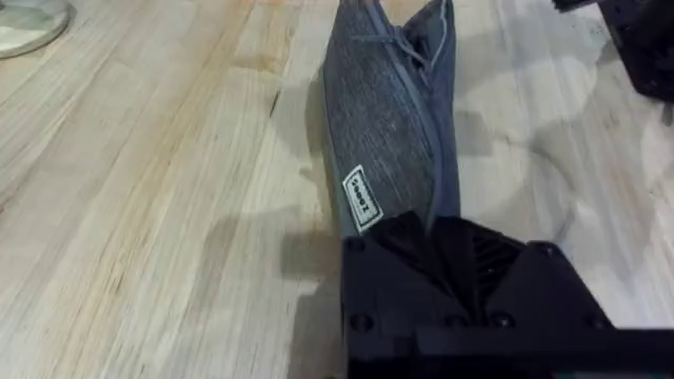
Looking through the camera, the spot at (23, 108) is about 27.0 cm away.
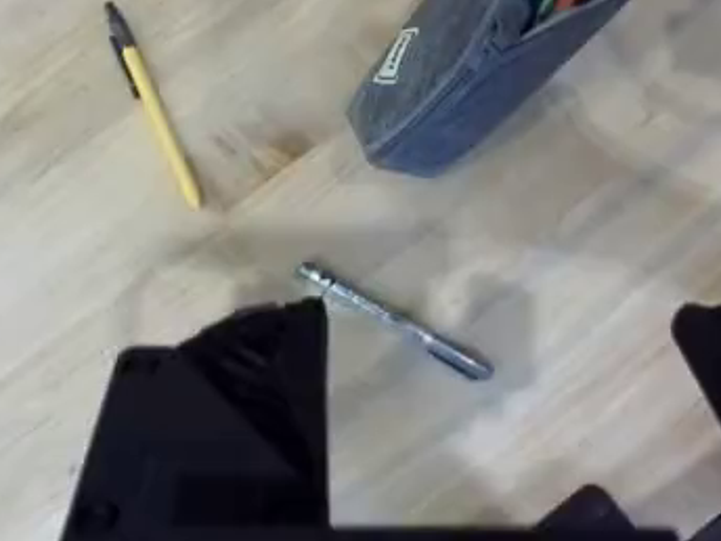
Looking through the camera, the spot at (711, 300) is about 52.6 cm away.
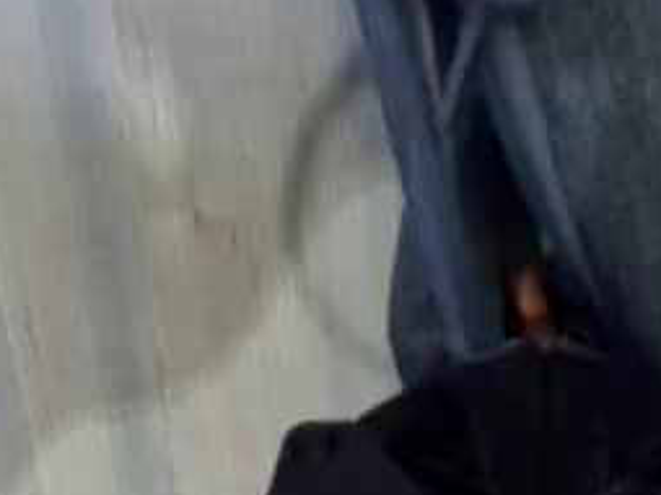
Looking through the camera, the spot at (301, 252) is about 28.2 cm away.
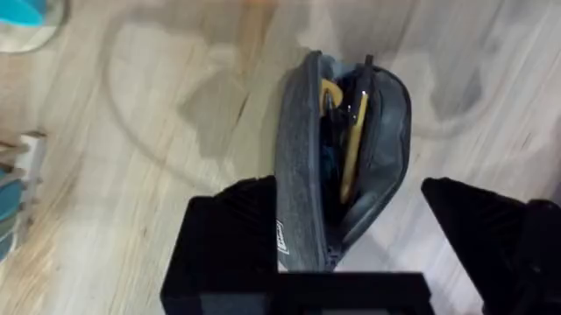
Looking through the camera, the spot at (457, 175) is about 38.9 cm away.
